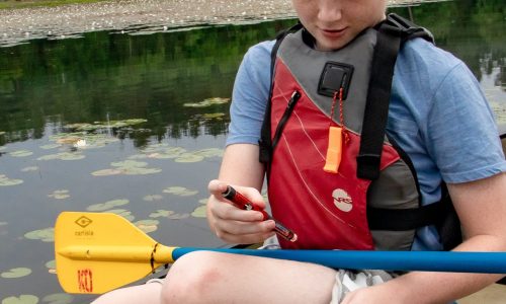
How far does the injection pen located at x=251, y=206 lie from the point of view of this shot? 201.1 centimeters
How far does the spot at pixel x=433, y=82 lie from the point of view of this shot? 202.5 centimeters
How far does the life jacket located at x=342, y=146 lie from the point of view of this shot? 209.5 centimeters
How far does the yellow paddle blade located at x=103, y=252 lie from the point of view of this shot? 250.1 centimeters
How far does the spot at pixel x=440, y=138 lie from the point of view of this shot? 202.4 centimeters
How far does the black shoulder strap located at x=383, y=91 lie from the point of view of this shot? 207.0 centimeters
